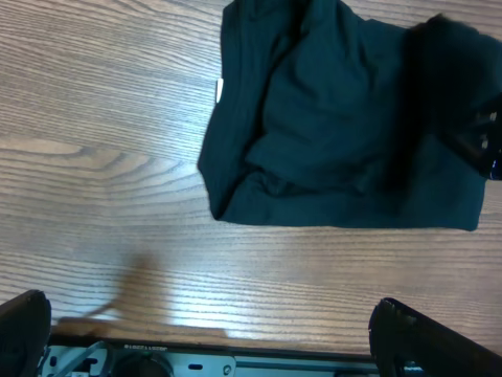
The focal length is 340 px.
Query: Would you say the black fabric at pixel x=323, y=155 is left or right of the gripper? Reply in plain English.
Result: Right for the black fabric.
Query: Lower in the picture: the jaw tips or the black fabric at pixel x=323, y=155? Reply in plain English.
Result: In the picture, the jaw tips appear lower than the black fabric at pixel x=323, y=155.
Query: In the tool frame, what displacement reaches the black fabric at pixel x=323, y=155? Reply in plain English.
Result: Move the gripper 12.3 cm to the right, 6.0 cm down and 28.3 cm forward.
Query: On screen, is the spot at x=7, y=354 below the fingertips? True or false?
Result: True.
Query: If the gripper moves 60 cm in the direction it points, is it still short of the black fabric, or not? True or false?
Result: false
